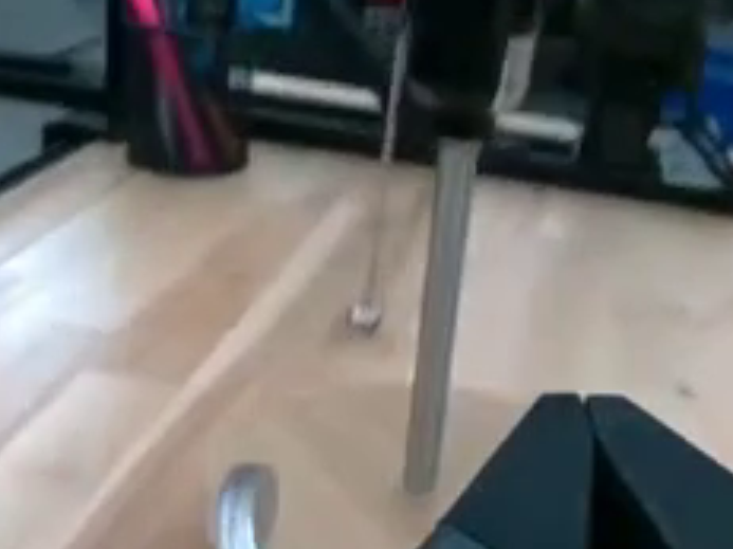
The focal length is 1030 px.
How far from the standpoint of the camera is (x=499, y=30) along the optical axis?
0.271 meters

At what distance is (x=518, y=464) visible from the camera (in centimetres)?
8.5

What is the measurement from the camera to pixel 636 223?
2.207 ft

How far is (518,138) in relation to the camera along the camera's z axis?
745mm
